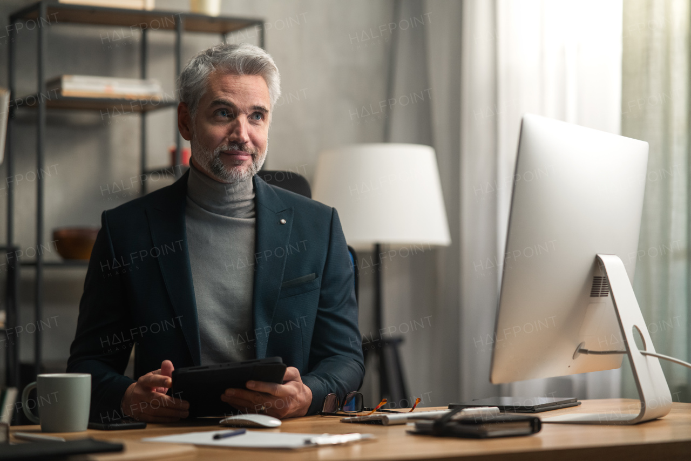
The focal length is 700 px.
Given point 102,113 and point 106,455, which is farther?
point 102,113

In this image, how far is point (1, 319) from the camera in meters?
2.69

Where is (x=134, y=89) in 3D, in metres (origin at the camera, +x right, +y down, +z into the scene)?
(-0.87, -0.58, 2.89)

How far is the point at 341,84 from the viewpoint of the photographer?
141 inches

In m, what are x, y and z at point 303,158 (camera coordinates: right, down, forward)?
(-0.21, -0.36, 3.50)

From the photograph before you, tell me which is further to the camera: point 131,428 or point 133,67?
point 133,67

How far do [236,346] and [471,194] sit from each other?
5.73ft

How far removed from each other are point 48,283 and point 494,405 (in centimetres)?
226

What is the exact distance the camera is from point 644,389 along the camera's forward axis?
123 cm

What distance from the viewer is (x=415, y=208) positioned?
2918mm

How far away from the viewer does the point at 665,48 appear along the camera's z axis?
2191mm

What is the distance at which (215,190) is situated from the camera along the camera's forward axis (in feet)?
5.51

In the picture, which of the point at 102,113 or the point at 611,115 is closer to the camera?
the point at 611,115

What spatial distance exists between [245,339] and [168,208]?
14.2 inches

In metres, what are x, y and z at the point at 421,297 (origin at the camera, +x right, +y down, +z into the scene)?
(0.38, 0.33, 3.47)

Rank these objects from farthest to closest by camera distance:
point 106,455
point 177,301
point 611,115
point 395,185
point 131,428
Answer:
point 395,185
point 611,115
point 177,301
point 131,428
point 106,455

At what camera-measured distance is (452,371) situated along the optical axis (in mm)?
3271

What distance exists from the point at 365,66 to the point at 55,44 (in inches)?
58.5

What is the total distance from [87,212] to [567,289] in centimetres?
238

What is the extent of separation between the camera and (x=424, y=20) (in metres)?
3.54

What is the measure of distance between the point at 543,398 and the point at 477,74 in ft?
6.30

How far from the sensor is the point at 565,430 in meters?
1.12

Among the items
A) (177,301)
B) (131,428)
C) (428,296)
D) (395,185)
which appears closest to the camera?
(131,428)
